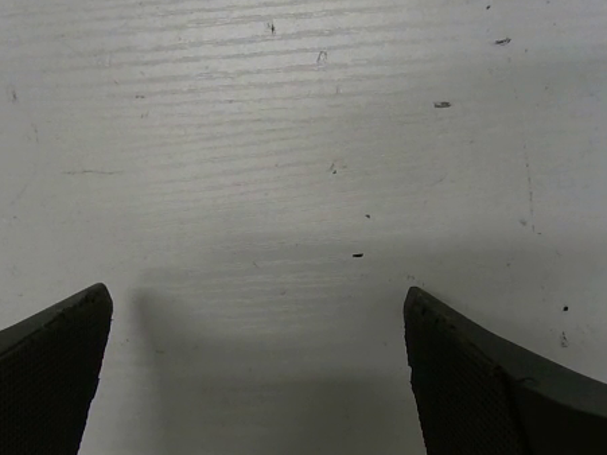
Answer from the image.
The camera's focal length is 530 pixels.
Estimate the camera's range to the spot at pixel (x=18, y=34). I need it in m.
About 0.156 meters from the camera.
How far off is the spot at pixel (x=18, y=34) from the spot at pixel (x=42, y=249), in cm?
Roughly 6.6 centimeters.
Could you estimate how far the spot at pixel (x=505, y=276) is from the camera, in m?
Estimated at 0.149 meters.
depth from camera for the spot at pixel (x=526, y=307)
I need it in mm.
It's about 150 millimeters away.
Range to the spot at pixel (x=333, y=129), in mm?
150 millimeters from the camera.
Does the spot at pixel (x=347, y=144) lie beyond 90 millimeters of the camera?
yes
